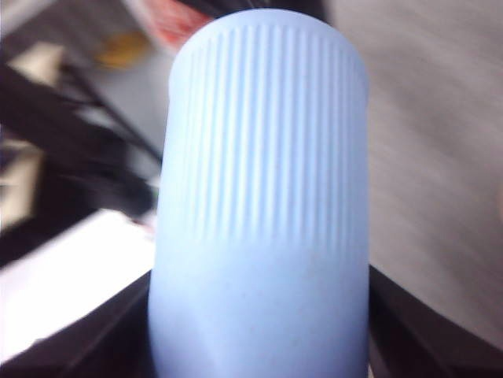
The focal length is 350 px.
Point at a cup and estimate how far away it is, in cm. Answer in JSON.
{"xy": [262, 196], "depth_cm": 7.4}
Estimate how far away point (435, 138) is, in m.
0.412
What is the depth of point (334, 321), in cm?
7.4
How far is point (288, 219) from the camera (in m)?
0.074
